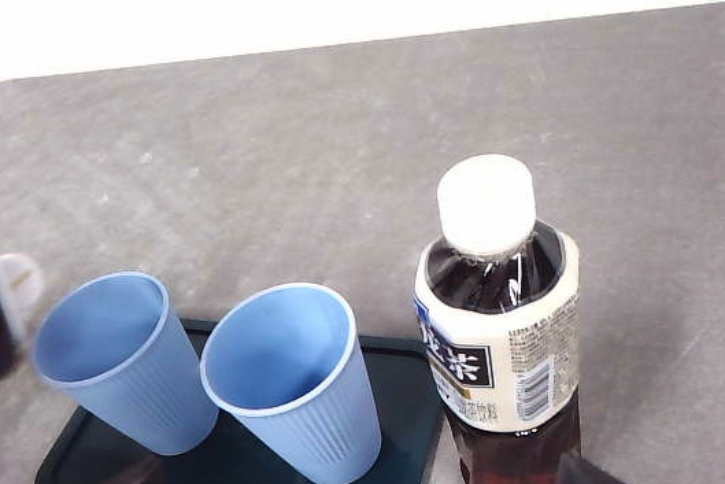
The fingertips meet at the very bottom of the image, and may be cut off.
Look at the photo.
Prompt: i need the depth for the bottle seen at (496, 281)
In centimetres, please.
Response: 21.0 cm

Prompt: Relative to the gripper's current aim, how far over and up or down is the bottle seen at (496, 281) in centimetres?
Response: 4.6 cm right, then 1.1 cm up

